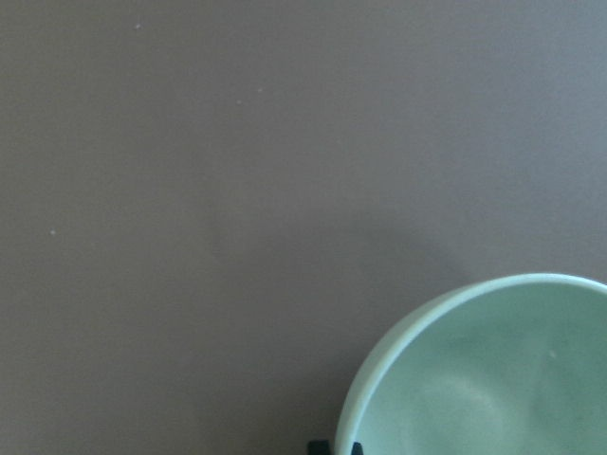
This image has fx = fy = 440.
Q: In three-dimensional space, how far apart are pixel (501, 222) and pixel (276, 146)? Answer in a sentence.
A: They're about 11.0 centimeters apart.
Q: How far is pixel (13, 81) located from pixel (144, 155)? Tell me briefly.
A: Straight line: 6.1 centimeters.
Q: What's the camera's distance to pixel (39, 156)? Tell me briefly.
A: Roughly 18.4 centimeters from the viewpoint.
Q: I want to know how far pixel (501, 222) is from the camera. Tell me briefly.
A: Around 20.7 centimeters.
